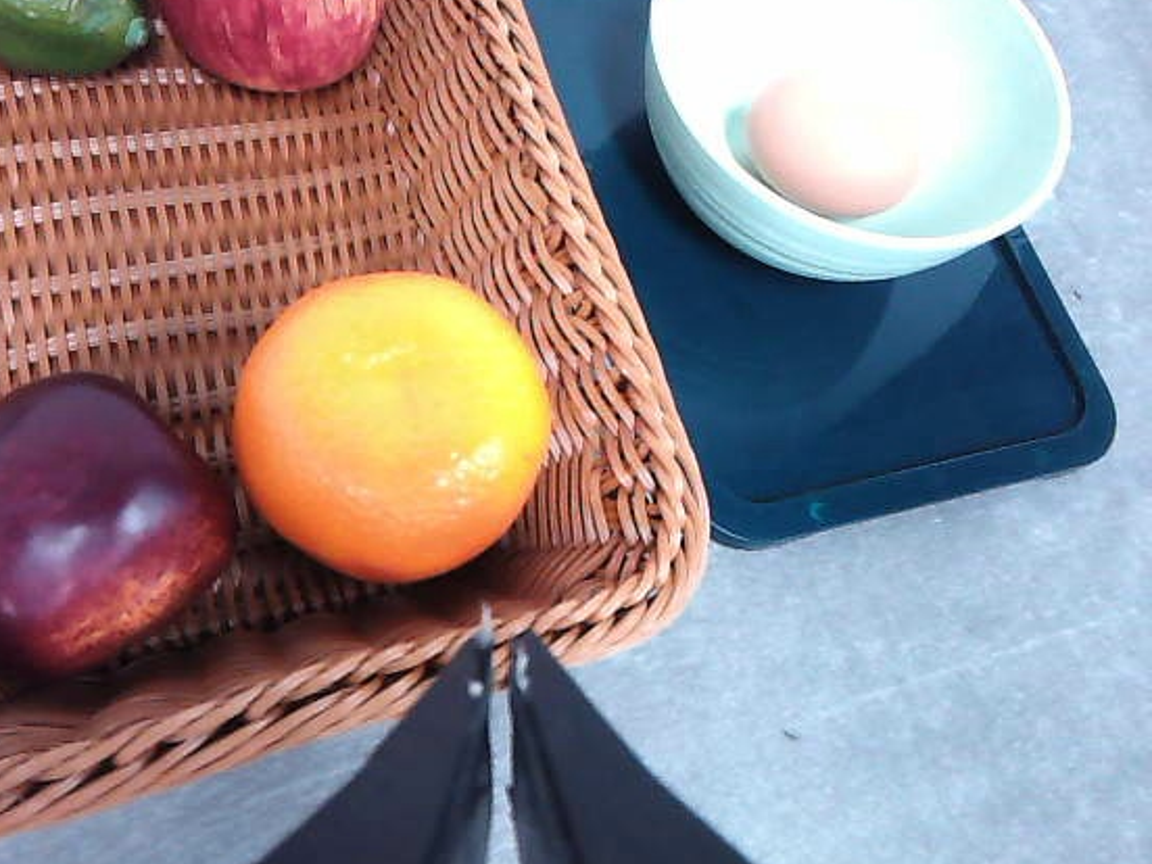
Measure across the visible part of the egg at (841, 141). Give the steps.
Actual size: about 6.2 cm
Edge pixels: (748, 141), (919, 141)
Size in pixels = 919 - 748 = 171 px
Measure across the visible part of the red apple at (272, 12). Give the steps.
Actual size: about 6.2 cm
Edge pixels: (161, 12), (380, 12)
Size in pixels = 380 - 161 = 219 px
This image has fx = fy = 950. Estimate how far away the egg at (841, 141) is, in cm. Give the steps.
Distance from the camera = focal length * actual size / size in pixels = 950 * 6.2 / 171 = 34.4 cm
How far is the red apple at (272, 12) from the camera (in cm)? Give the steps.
Distance from the camera = focal length * actual size / size in pixels = 950 * 6.2 / 219 = 26.9 cm
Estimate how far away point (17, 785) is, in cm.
17.7
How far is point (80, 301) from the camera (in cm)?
27.3
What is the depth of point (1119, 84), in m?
0.405
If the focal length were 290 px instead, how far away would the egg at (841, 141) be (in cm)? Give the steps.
Distance from the camera = focal length * actual size / size in pixels = 290 * 6.2 / 171 = 10.5 cm
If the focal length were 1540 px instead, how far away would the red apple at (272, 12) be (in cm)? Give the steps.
Distance from the camera = focal length * actual size / size in pixels = 1540 * 6.2 / 219 = 43.6 cm
